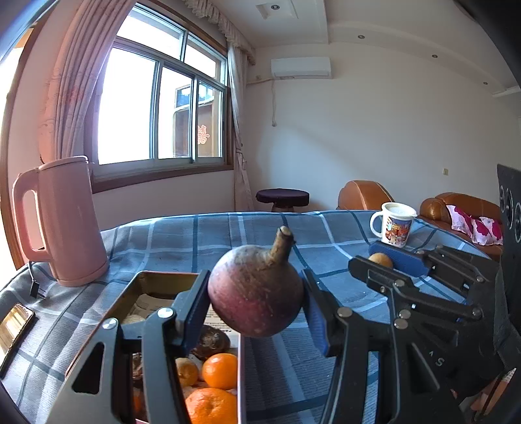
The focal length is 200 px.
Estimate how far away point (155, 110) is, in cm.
119.7
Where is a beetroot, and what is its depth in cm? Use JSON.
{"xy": [257, 290], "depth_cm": 8.2}
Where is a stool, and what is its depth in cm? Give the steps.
Location: (282, 197)
Edges: (256, 200), (309, 200)
Apparent span = 309 − 256 = 53 px
Physical span ≈ 57.8 cm
Distance = focal length × physical span / apparent span = 200 × 57.8 / 53 = 218.1 cm
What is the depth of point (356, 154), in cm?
213.2
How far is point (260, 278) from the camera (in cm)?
8.5
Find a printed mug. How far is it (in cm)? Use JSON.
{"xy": [396, 227], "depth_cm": 39.0}
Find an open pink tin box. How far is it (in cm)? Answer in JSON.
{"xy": [241, 355], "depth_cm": 13.1}
